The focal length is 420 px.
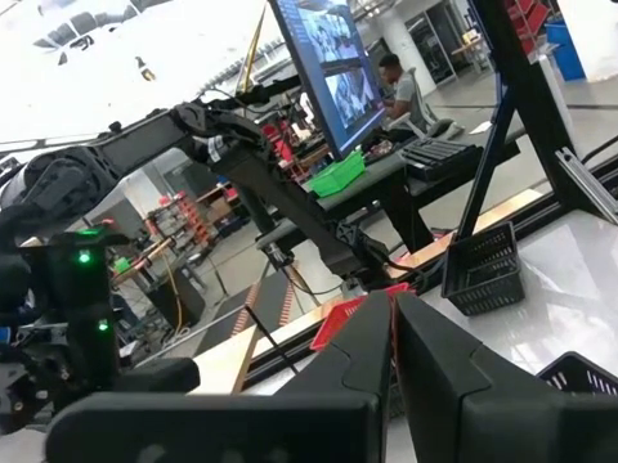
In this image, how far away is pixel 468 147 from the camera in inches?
39.18

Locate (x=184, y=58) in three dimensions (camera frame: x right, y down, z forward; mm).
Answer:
(-1249, -1765, 4407)

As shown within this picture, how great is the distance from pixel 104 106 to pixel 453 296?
4.639 m

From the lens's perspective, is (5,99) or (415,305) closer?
(415,305)

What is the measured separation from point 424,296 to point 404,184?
46.5 centimetres

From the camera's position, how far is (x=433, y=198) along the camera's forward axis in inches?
41.13

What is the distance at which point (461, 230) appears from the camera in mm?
683

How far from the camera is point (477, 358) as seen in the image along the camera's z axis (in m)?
0.065

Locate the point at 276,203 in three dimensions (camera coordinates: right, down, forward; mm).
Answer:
(-46, -41, 625)

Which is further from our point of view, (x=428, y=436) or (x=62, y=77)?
(x=62, y=77)

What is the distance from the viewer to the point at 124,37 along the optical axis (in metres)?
4.267

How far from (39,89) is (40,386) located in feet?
15.496

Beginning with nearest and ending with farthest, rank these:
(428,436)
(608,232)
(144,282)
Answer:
(428,436), (608,232), (144,282)

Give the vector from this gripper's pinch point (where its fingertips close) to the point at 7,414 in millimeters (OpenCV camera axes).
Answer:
(-223, 103, 192)

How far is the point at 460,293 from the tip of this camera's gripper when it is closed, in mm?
490

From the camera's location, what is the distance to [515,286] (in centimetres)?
52.8

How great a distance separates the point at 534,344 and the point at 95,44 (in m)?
4.802

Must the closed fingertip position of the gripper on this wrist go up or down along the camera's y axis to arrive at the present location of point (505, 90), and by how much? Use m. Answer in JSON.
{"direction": "up", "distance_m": 0.241}

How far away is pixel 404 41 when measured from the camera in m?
4.382

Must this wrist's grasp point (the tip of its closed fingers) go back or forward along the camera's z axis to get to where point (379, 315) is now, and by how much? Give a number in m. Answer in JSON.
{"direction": "back", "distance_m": 0.021}

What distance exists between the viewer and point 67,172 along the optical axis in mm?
367

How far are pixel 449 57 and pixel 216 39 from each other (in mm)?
2485

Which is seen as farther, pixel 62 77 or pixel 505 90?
pixel 62 77

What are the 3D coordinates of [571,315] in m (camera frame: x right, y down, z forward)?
(0.315, 0.102, 0.467)

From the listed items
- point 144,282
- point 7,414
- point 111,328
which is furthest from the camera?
point 144,282

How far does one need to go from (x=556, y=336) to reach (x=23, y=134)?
4867mm

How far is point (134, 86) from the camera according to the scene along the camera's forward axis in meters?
4.403
